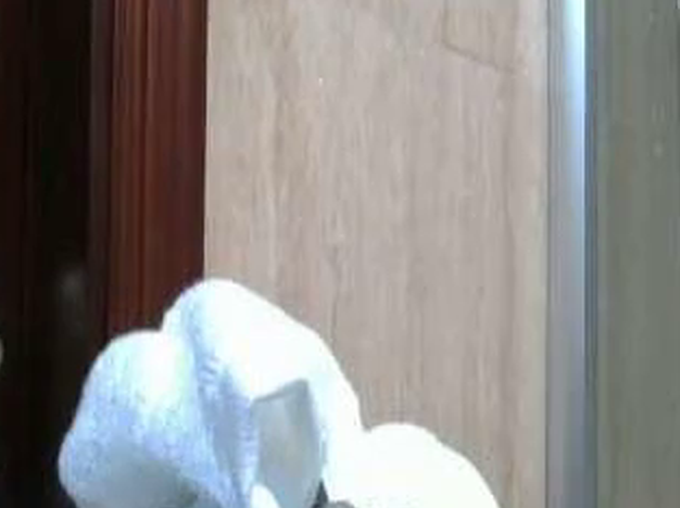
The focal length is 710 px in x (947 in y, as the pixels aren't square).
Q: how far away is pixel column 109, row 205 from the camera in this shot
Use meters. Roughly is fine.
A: Looks like 0.46 m.
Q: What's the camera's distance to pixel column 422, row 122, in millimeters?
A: About 689 mm from the camera.
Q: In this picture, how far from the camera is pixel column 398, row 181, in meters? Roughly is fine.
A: The camera is 0.66 m from pixel column 398, row 181.
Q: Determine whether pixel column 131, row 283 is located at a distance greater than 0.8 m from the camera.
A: No.
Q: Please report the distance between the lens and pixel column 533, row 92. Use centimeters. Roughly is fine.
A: That's 83 cm.
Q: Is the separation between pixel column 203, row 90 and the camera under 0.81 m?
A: Yes.
